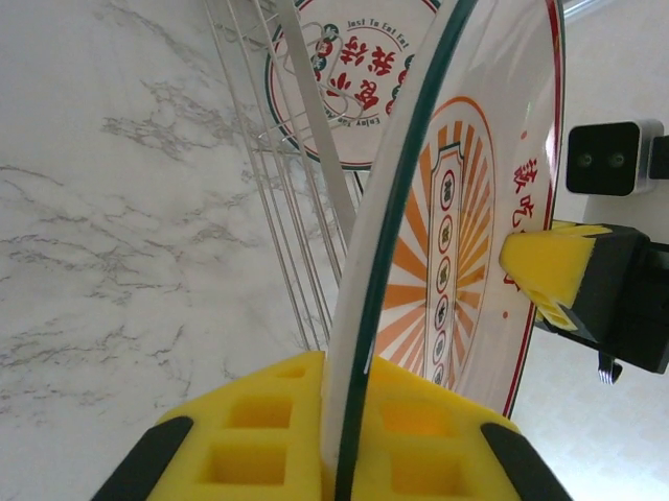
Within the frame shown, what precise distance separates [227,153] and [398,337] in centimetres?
27.0

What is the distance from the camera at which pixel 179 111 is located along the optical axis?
1.025 feet

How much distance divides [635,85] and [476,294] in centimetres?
62.9

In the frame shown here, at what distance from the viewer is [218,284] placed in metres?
0.301

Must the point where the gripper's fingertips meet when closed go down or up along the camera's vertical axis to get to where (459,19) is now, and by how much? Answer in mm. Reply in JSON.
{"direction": "up", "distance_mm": 64}

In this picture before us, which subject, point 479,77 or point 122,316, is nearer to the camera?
point 479,77

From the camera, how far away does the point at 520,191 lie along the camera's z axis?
0.182 meters

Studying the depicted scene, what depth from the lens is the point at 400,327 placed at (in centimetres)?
12.1

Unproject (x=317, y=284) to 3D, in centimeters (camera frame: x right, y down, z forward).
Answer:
(-1.5, 3.5, 39.8)

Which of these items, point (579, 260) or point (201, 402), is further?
point (579, 260)

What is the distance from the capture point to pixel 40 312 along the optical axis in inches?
8.00

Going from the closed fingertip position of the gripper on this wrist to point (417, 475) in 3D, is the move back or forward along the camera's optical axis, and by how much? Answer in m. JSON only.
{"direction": "back", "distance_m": 0.036}

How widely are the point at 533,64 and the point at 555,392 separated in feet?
2.332

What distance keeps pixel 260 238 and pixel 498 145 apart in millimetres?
236

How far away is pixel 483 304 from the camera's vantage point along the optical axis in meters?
0.182

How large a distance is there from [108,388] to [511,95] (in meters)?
0.239

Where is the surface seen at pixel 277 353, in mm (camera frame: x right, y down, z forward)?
(-45, 85, 332)

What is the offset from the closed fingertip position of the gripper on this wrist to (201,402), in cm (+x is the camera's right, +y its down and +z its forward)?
(-2.3, -0.3, -2.6)

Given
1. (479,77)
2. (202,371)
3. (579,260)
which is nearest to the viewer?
(479,77)

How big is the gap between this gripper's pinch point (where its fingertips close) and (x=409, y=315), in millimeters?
37

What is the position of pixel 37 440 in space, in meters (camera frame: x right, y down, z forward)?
(-0.138, 0.090, 0.189)

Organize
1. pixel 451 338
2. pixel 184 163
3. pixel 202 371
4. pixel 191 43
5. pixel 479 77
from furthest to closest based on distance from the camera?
1. pixel 191 43
2. pixel 184 163
3. pixel 202 371
4. pixel 451 338
5. pixel 479 77

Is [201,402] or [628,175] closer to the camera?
[201,402]

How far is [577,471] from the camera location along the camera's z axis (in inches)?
27.46

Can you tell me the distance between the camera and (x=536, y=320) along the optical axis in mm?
234

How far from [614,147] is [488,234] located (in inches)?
4.60

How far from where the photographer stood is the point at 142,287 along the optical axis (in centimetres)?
25.2
